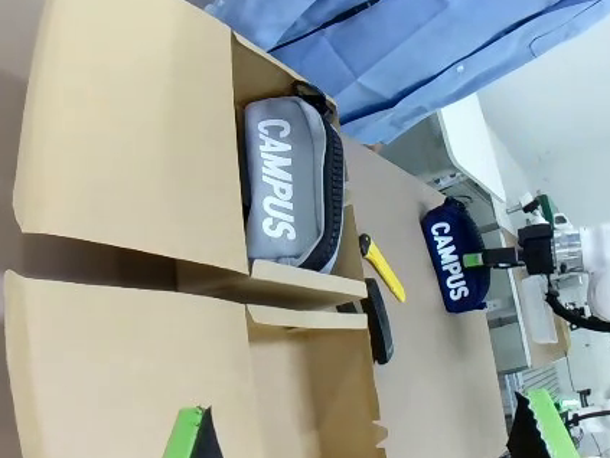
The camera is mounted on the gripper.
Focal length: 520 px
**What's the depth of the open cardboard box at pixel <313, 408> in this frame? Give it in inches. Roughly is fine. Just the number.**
21

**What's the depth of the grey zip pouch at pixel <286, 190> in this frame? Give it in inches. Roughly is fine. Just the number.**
18

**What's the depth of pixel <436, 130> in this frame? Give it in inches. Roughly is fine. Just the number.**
59

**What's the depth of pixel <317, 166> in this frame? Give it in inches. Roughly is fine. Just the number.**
20

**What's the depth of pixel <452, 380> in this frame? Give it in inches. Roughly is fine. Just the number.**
35

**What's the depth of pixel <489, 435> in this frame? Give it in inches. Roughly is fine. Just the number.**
38

